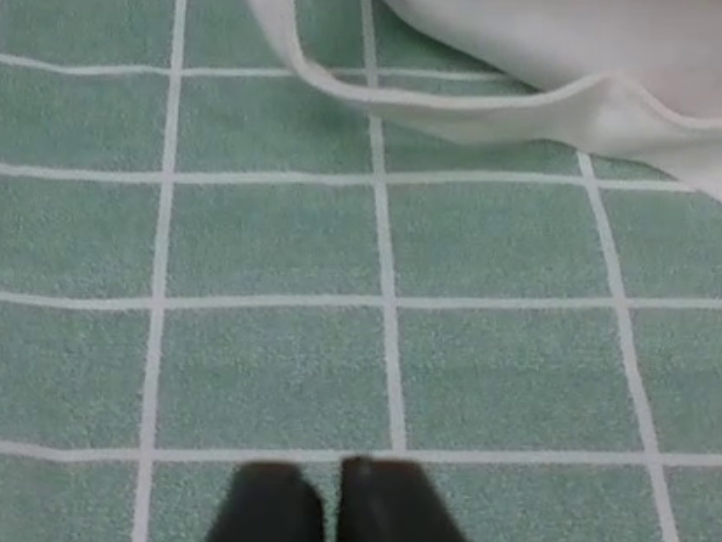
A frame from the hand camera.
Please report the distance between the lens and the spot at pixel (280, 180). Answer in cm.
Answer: Roughly 35.1 cm.
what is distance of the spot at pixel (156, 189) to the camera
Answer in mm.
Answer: Maybe 347 mm.
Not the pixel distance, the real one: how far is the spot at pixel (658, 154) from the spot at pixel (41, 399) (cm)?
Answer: It's about 14.9 cm.
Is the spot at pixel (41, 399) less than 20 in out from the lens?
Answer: Yep
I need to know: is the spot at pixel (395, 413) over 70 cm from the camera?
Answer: Nope
